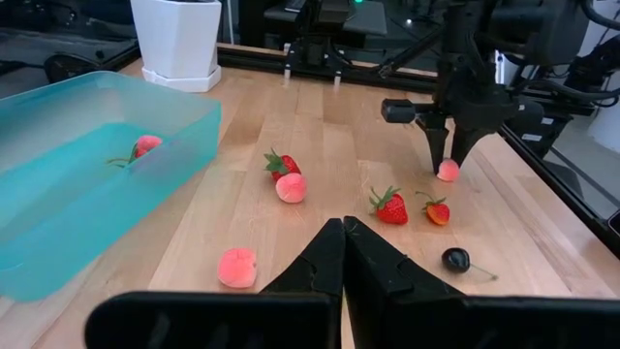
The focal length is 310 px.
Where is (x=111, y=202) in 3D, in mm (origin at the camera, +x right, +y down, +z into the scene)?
(-163, 20, 253)

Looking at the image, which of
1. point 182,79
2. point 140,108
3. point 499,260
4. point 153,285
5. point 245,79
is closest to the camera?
point 153,285

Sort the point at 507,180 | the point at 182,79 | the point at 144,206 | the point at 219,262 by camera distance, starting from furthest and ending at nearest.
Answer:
the point at 182,79
the point at 507,180
the point at 144,206
the point at 219,262

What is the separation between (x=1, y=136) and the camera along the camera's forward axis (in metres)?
0.32

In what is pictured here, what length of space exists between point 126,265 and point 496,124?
38.2cm

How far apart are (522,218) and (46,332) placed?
47.0cm

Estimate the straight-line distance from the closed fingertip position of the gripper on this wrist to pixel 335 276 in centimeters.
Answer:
4.5

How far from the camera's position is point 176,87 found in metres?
0.53

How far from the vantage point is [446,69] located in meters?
0.37

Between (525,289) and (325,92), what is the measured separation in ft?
1.54

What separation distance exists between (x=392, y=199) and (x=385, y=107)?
5.07 inches

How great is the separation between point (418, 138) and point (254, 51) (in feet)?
1.43

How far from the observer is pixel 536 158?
0.51 meters

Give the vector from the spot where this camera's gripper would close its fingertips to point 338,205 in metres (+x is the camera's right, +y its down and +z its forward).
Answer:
(0.019, 0.012, 0.246)

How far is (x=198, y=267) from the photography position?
0.27 m

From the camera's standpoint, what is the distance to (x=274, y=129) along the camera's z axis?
1.567ft

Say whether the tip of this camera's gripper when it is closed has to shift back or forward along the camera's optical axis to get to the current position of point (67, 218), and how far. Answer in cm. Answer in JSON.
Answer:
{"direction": "forward", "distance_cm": 10.9}

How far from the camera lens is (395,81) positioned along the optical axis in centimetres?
68.6

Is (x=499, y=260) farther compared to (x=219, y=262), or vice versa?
(x=499, y=260)

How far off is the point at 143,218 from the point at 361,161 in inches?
10.85

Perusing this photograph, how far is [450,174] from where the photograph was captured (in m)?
0.42

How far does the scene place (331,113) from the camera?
550 millimetres

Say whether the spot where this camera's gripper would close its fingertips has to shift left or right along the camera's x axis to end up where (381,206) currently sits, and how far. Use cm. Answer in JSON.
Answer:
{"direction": "right", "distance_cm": 6.3}

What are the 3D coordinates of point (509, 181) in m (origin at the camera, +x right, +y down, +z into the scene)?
(0.280, 0.006, 0.445)

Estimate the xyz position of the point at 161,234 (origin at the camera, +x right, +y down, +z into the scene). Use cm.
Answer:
(-14.0, 5.2, 28.8)

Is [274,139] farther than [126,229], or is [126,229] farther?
[274,139]

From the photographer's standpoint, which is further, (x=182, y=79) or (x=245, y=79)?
(x=245, y=79)
